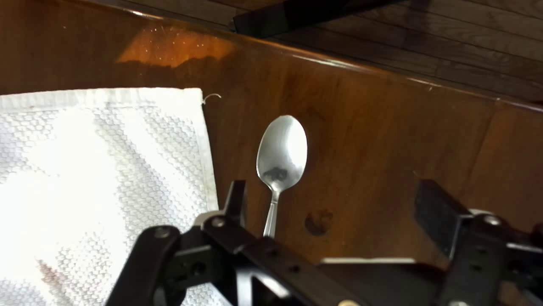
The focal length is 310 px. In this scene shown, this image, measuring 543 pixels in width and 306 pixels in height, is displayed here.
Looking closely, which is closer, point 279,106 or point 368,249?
point 279,106

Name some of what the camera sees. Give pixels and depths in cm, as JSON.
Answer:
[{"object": "silver spoon", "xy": [282, 153], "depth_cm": 21.4}, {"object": "white towel", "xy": [161, 170], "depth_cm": 22.1}]

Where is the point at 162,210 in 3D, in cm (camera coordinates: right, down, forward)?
(-8.2, 4.1, 23.1)

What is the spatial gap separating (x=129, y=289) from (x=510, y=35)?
1.212 metres

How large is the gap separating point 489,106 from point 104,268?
30.4 centimetres

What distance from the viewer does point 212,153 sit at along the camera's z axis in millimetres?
225

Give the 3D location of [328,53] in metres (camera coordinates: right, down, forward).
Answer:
(0.169, -0.314, 0.967)

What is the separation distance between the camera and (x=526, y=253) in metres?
0.111

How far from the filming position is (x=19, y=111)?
0.214 meters

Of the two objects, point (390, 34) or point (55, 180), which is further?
point (390, 34)

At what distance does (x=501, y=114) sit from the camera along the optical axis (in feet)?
0.704

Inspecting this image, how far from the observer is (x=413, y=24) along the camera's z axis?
94.5 cm

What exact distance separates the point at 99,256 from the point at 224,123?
14.0 cm

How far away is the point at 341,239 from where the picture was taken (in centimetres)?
23.7

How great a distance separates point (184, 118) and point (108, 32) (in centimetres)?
7.5

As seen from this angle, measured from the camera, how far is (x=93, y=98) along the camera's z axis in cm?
21.2

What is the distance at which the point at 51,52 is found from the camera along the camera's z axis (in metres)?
0.210
